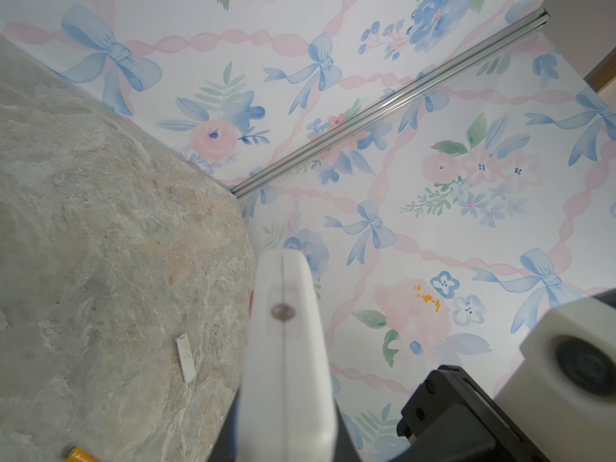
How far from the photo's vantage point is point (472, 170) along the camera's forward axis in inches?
29.05

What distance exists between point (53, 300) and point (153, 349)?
0.424 ft

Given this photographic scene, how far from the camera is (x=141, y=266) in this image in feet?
1.162

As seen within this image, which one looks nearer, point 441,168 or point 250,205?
point 441,168

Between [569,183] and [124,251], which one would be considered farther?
[569,183]

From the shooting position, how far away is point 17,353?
0.194 meters

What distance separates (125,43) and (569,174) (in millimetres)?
959

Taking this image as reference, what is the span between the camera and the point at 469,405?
144mm

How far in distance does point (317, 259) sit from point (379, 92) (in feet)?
1.581

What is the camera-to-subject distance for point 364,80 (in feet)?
2.291

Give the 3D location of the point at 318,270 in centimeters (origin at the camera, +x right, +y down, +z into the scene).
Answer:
(2.6, 11.5, 79.0)

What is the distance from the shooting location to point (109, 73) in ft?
1.335

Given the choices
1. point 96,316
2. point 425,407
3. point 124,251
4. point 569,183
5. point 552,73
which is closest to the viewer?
point 425,407

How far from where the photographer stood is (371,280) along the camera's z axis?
74.7cm

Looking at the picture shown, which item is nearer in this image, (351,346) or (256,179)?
(351,346)

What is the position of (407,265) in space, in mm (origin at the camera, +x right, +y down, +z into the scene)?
(265, 89, 732)

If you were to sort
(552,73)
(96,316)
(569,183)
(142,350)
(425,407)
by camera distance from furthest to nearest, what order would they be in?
(552,73), (569,183), (142,350), (96,316), (425,407)

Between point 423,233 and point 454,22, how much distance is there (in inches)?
18.66

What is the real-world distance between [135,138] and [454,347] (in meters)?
0.835

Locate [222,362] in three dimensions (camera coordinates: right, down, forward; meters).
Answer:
(-0.155, 0.222, 0.446)

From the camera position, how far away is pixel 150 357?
0.312 metres

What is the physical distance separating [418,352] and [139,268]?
2.185ft

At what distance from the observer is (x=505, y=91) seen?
75.4 cm
